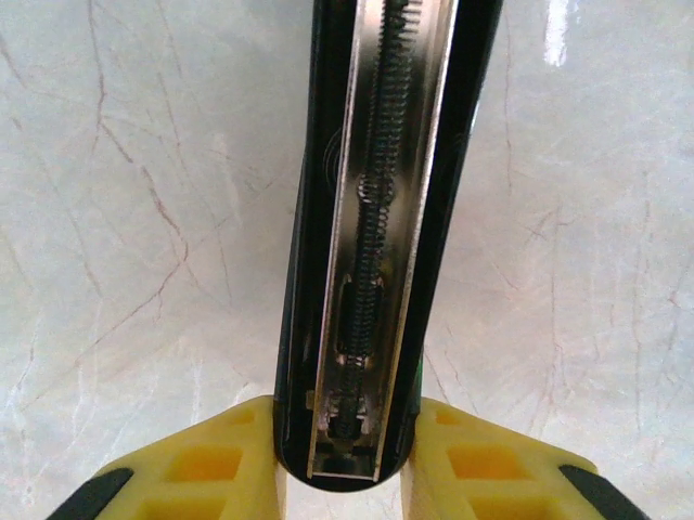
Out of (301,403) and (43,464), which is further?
(43,464)

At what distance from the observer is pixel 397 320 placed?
0.068 meters

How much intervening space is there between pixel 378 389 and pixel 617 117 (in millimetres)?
79

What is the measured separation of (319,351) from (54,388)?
4.23 inches

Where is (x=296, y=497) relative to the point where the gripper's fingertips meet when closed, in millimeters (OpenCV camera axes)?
(-18, 57, 72)

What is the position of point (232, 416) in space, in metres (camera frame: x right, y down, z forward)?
(-0.020, 0.029, 0.080)

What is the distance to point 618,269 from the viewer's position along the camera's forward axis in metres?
0.114

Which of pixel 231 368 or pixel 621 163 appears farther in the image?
pixel 231 368

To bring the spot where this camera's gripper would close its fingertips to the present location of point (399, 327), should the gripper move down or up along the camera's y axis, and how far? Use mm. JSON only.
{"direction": "up", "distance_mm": 25}

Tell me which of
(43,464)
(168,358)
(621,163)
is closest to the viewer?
(621,163)

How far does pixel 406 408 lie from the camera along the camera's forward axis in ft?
0.260

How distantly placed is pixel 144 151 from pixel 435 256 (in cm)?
6.8

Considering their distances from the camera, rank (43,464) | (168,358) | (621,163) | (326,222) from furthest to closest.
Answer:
(43,464) → (168,358) → (621,163) → (326,222)

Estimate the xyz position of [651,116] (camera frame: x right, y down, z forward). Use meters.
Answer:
(0.068, -0.032, 0.093)

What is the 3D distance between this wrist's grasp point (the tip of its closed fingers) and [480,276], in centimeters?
5.2

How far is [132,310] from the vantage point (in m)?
0.116

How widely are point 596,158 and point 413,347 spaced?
0.066 metres

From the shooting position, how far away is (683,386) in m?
0.138

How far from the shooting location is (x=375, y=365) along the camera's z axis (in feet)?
0.235

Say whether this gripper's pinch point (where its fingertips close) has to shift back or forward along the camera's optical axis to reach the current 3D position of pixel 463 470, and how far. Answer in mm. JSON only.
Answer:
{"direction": "back", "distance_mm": 24}

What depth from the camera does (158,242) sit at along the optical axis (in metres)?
0.105

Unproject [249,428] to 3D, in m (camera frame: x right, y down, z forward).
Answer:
(-0.016, 0.030, 0.076)

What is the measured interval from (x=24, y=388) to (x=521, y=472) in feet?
0.463

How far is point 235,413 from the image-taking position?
8.1 cm

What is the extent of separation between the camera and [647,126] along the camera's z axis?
9.4 centimetres

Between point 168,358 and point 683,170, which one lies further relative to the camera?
point 168,358
